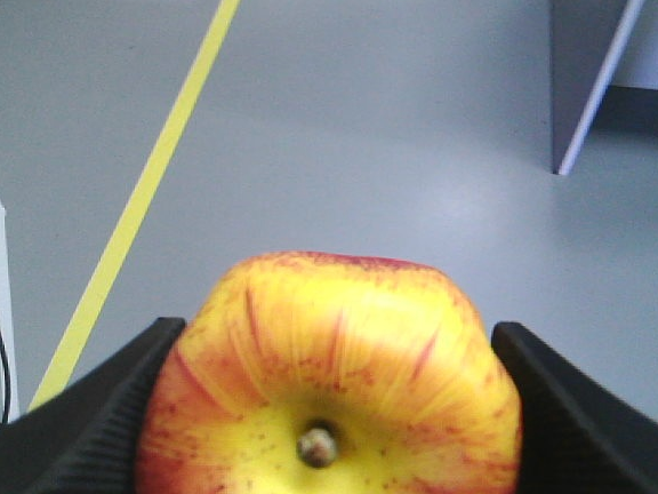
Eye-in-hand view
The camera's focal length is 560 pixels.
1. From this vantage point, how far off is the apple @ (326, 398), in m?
0.097 m
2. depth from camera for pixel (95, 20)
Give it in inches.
72.3 in
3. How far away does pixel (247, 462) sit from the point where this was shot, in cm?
9.7 cm
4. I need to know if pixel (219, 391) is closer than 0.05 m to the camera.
no
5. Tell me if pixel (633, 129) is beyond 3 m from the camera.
no
